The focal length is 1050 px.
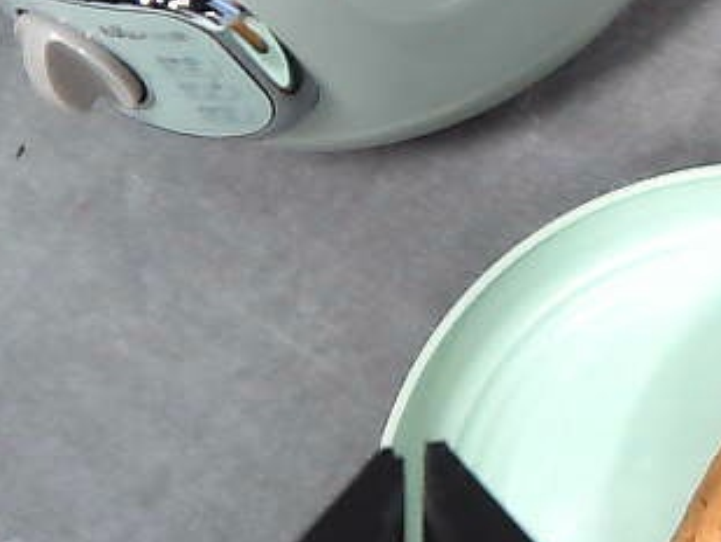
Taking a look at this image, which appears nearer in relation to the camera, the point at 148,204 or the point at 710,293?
the point at 710,293

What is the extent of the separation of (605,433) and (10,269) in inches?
9.04

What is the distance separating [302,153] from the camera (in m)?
0.37

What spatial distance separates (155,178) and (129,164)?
0.045 ft

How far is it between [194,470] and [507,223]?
0.417 feet

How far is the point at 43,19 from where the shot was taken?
0.936 ft

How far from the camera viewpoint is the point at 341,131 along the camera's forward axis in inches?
12.36

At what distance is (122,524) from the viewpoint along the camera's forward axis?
0.35 metres

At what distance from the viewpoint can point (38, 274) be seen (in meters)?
0.39

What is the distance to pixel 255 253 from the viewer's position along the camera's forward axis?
362mm

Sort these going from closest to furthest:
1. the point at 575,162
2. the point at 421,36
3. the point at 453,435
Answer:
the point at 421,36 < the point at 453,435 < the point at 575,162

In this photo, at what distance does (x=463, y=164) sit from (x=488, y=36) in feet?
0.22

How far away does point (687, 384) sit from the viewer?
11.36 inches

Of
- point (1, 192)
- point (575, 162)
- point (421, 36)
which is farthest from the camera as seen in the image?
point (1, 192)

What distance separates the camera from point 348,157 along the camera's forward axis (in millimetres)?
361

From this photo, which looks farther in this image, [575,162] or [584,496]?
[575,162]

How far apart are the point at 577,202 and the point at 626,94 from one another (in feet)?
0.13

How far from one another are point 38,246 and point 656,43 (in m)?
0.23

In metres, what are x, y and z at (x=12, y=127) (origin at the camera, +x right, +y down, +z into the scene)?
(-0.137, -0.057, 0.424)

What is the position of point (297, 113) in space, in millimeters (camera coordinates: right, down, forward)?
(-18, -45, 298)

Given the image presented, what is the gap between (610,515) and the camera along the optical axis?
0.29 m

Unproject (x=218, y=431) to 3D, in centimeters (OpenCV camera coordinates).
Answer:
(-4.6, 5.1, 34.4)

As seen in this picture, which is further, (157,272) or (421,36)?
(157,272)
